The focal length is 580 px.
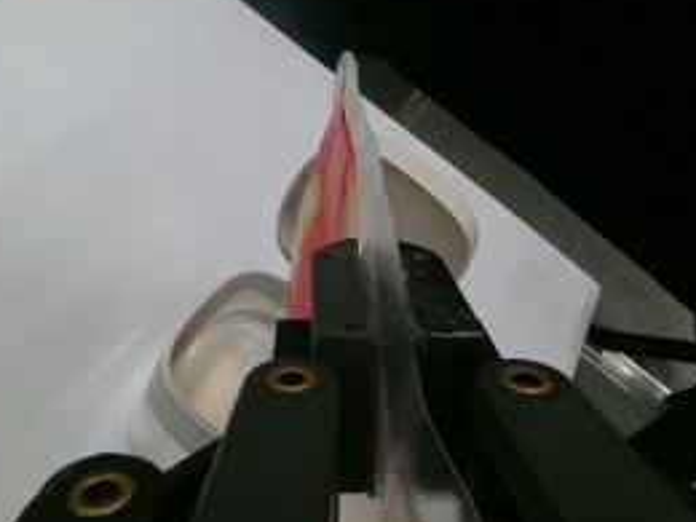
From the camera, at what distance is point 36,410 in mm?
275

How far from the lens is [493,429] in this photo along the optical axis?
69 millimetres

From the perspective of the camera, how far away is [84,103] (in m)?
0.37

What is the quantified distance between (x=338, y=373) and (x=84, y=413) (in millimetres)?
247

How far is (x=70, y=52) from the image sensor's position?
388mm

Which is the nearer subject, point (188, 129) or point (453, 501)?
point (453, 501)

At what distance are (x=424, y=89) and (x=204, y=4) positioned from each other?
0.88 meters

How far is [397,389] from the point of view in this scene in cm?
8.6

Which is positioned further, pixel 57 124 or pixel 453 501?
pixel 57 124

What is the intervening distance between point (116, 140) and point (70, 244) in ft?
0.27

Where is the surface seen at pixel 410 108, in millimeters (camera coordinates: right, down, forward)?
(143, -352, 1368)

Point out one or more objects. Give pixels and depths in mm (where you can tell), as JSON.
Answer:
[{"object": "pouch", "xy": [349, 161]}, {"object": "container", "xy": [207, 362], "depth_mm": 257}]

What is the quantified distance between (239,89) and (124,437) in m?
0.27

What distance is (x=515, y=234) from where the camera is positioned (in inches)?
19.11

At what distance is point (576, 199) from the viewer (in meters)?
1.25

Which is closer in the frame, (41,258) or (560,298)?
(41,258)

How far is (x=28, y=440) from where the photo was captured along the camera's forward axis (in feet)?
0.88

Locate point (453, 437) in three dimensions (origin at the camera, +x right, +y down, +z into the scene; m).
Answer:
(0.016, 0.026, 0.087)
